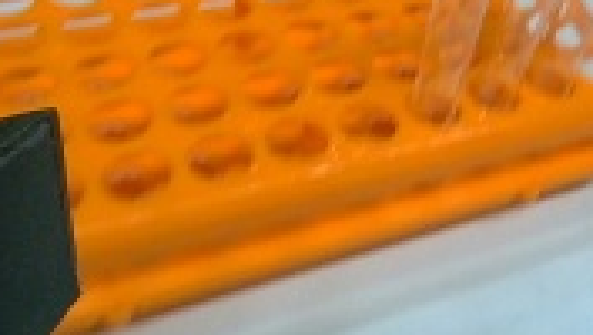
Input: What's the depth of pixel (55, 1) in this frame?
Output: 24.7 cm
Input: Estimate the camera's range to pixel (336, 289).
Output: 23.2 cm
Input: Which is closer to the camera if you compare pixel (313, 303) and pixel (82, 259)?
Output: Pixel (82, 259)
Input: Estimate the camera's range to pixel (383, 115).
Output: 21.9 cm
